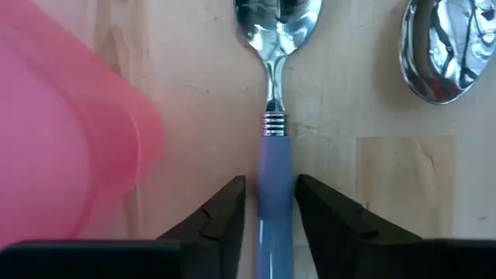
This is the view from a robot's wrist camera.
Work out whether, in its camera frame, the gripper shifts up or down to point straight at the steel-bowled spoon at 276,22. Up.
I want to know how far the steel-bowled spoon at 276,22 is from the camera. (in metres) Approx. 0.085 m.
